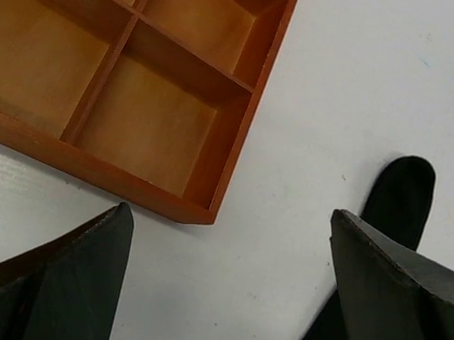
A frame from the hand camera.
the wooden tray at pixel [102, 38] side relative to gripper (left/right)	left
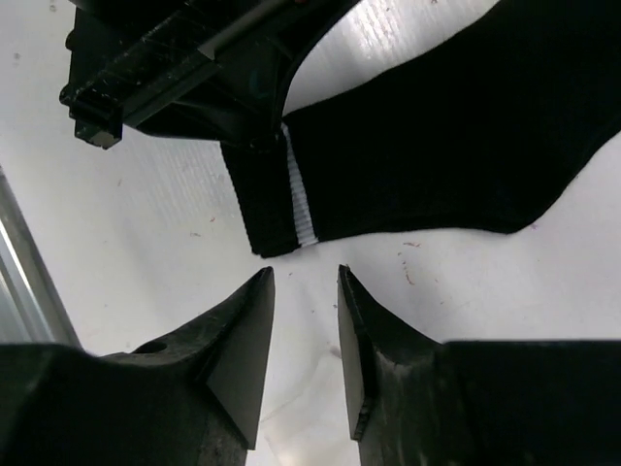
the black sock at pixel [469, 136] side relative to gripper (left/right)	right
